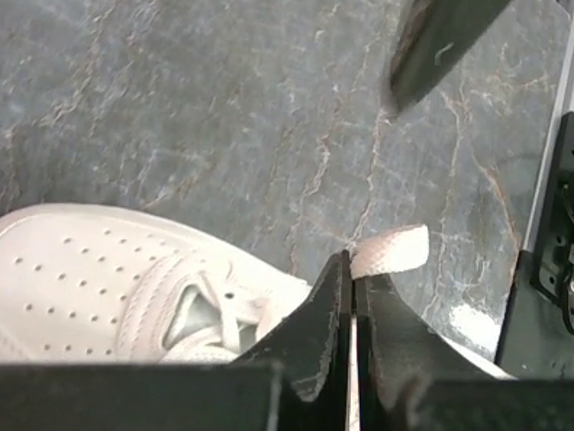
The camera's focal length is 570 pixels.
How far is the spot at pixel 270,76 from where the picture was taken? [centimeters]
around 37.5 cm
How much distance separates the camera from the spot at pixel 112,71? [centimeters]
around 32.5 cm
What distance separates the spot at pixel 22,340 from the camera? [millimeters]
around 223 mm
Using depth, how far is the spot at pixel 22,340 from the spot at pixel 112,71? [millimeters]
around 162 mm
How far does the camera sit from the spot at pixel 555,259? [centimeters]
around 44.1 cm
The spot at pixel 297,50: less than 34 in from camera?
yep
